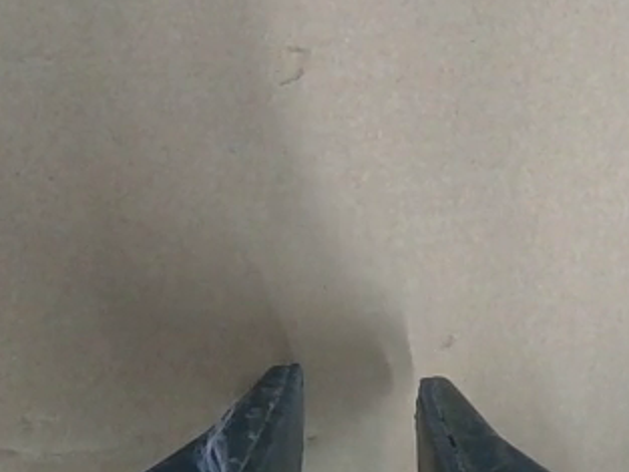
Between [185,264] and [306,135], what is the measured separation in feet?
0.10

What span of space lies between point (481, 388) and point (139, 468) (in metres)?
0.07

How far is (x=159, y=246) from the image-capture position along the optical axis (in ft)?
0.46

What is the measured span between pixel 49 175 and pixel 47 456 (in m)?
0.05

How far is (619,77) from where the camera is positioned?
167mm

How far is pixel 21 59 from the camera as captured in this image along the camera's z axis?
0.414 feet

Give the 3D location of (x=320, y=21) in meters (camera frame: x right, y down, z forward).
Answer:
(0.001, -0.038, 0.143)

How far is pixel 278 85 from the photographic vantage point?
142 millimetres

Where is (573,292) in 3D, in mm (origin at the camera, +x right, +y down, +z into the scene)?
(57, 12, 171)

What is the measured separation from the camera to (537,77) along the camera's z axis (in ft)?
0.53

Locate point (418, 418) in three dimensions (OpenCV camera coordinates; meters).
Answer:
(0.017, 0.029, 0.124)

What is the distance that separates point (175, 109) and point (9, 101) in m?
0.03

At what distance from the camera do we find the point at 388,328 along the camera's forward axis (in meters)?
0.16

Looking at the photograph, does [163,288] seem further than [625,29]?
No

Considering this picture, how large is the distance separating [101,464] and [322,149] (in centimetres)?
7.0

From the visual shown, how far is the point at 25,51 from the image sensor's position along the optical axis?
0.413ft

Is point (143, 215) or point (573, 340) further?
point (573, 340)

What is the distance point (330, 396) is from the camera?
155 millimetres

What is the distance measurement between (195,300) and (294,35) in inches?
1.98

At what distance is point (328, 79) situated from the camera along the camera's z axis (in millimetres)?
146
